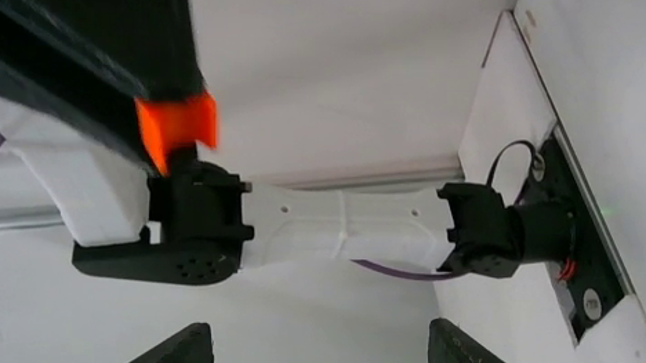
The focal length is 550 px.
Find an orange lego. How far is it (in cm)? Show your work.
Pixel: (178, 124)
Opposite edges: (142, 136), (219, 129)
Size in pixels = sqrt((219 - 142)**2 + (136 - 129)**2) = 77 px
Physical size ~ 1.8 cm
Depth = focal length * physical size / size in pixels = 550 * 1.8 / 77 = 12.9 cm
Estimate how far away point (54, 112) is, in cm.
15.1
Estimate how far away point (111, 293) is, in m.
1.014
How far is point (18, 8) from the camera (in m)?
0.127
